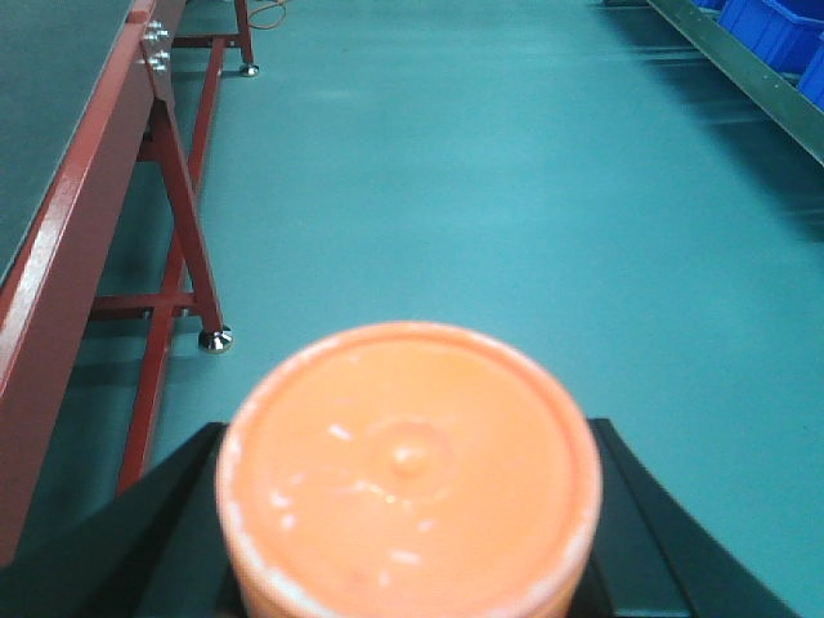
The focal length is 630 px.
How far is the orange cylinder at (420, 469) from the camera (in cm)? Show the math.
True size ≈ 5.4 cm
Edges: (218, 469), (599, 469)
Size in the image = 599 − 218 = 381 px
Distance from the camera = focal length × true size / size in the image = 630 × 5.4 / 381 = 8.9 cm
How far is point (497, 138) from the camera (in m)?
2.10
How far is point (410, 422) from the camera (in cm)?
9.9
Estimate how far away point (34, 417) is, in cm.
55.9
